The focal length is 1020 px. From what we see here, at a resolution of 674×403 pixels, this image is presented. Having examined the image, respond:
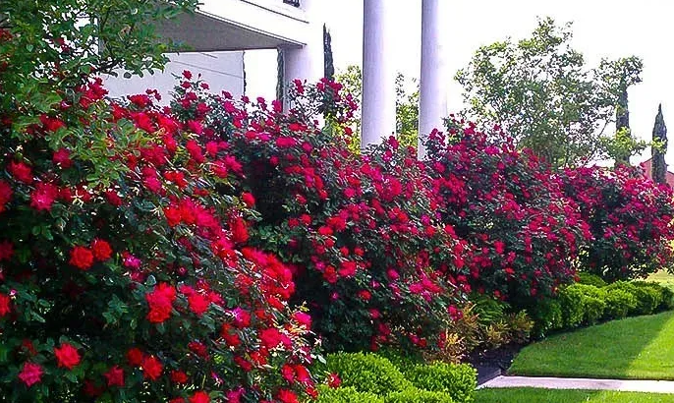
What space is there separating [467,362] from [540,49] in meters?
19.6

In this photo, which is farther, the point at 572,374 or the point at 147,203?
the point at 572,374

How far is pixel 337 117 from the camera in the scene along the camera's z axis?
8.73 m

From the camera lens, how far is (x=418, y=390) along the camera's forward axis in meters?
5.97

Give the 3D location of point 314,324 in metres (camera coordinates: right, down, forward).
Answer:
(-0.14, 0.82, 6.79)

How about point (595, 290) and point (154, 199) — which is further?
point (595, 290)

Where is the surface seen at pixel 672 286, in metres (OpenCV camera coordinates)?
(7.26, 1.83, 21.55)

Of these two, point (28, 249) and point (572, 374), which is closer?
point (28, 249)

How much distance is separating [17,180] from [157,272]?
581mm

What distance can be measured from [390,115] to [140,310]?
10.8 m

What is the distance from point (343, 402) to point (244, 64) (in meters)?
12.3

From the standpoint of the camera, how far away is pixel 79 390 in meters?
3.46

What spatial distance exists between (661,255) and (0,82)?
1394 centimetres

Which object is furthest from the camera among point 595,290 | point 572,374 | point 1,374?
point 595,290

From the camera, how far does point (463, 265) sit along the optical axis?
8116 mm

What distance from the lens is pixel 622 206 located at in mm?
15826

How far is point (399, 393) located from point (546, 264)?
226 inches

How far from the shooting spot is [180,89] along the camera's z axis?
6872 millimetres

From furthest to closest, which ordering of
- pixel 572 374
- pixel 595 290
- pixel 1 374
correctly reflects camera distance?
1. pixel 595 290
2. pixel 572 374
3. pixel 1 374

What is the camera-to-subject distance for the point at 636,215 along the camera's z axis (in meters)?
15.8

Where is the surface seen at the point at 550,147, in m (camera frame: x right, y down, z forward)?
(5.82, -1.47, 27.53)

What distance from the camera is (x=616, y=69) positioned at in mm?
27791

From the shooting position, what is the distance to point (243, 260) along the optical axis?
4.29 m
